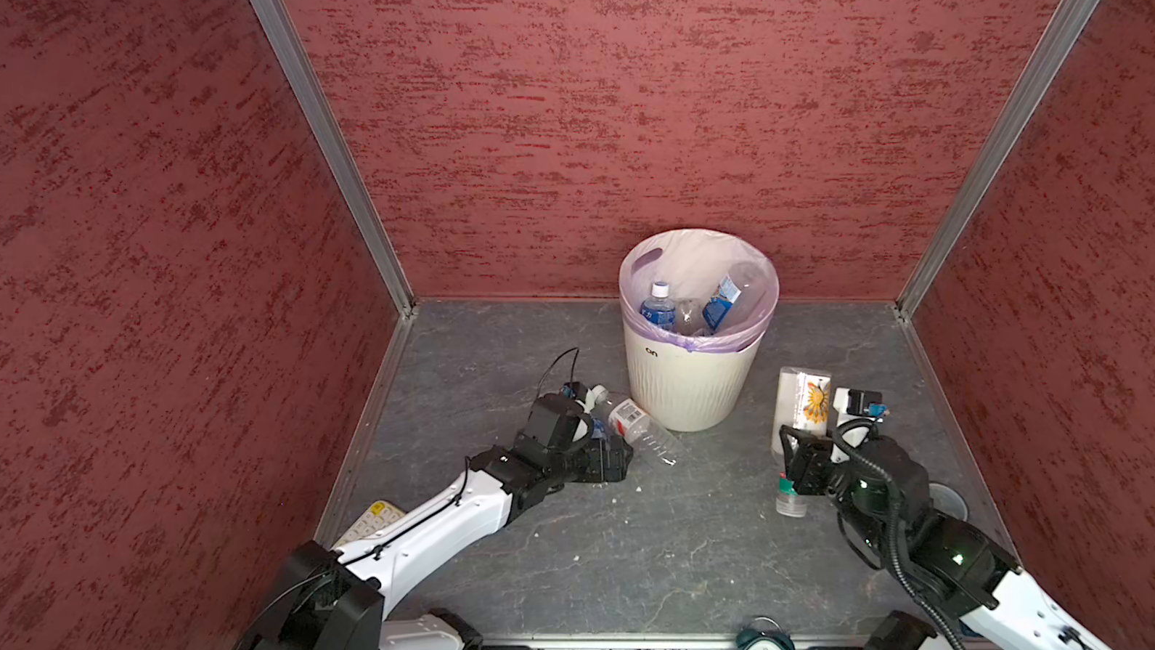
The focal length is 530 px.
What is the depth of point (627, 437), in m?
0.97
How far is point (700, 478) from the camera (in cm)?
96.2
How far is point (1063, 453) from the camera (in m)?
0.83
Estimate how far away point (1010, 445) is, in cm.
94.0
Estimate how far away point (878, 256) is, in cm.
117.2
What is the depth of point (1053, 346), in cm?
84.4
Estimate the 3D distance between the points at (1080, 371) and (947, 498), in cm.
29.9
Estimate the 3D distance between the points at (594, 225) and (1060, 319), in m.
0.83
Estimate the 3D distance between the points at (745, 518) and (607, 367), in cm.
42.0
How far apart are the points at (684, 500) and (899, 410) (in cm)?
48.6
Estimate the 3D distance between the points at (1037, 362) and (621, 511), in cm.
74.3
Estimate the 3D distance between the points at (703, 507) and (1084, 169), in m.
0.79
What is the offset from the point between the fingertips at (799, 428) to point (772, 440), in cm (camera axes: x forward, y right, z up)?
2.0, -3.3, -2.0
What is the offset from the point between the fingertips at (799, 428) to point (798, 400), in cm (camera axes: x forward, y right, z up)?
-2.2, -0.8, 4.2
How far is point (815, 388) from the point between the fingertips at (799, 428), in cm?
6.4
